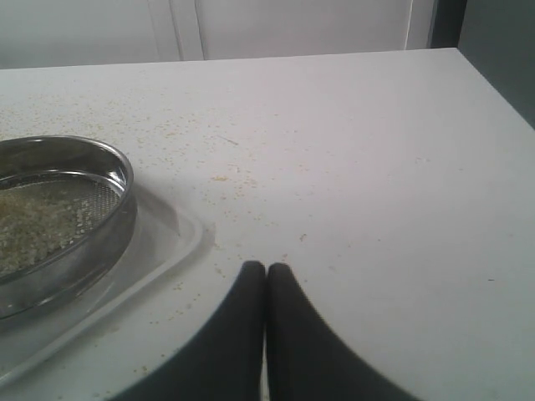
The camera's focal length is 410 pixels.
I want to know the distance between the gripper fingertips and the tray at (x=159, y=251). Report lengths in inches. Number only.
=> 9.2
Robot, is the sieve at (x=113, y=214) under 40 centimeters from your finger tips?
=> yes
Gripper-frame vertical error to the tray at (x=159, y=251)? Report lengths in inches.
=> 3.8 down
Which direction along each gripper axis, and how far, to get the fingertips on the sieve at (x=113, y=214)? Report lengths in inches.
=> 4.3 to the left, 2.2 down, 6.9 forward
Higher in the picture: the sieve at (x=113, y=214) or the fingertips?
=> the sieve at (x=113, y=214)
